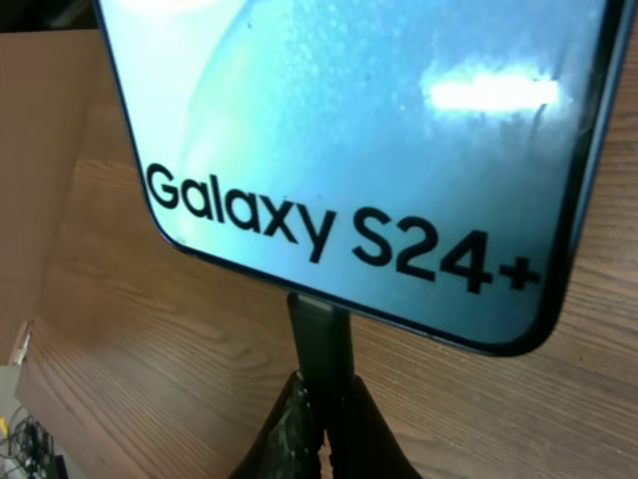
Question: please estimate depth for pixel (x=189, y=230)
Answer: It's about 8 cm away.

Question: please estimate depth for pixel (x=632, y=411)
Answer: It's about 27 cm away.

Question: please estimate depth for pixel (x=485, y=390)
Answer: It's about 32 cm away.

